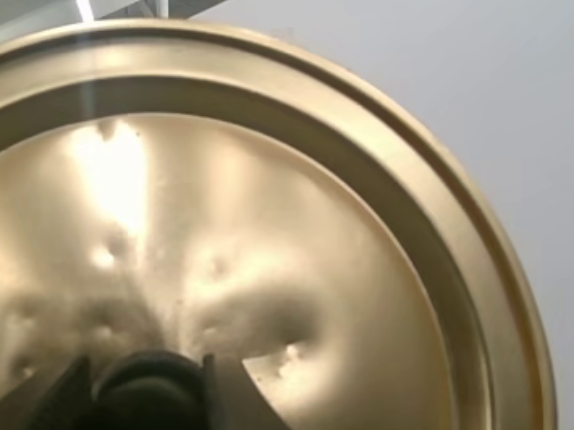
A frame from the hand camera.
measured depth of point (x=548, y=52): 33.3 centimetres
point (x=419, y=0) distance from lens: 33.1 centimetres
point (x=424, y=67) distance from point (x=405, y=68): 1.0 centimetres
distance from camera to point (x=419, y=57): 32.6 centimetres
